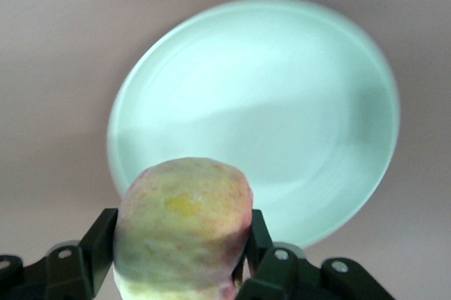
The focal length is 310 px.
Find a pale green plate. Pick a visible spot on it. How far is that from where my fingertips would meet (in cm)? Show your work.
Where the fingertips would meet: at (184, 223), depth ≈ 16.4 cm
Pale green plate: at (275, 88), depth ≈ 24.5 cm
Ahead = object depth - fingertip depth = 24.5 - 16.4 = 8.1 cm
Right of the fingertips ≈ 6.8 cm
Down from the fingertips ≈ -7.8 cm
Total distance = √(ahead² + right² + down²) = √(8.1² + 6.8² + (-7.8)²) = 13.1 cm
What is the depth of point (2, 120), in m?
0.253
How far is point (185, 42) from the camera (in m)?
0.218
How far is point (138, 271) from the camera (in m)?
0.128
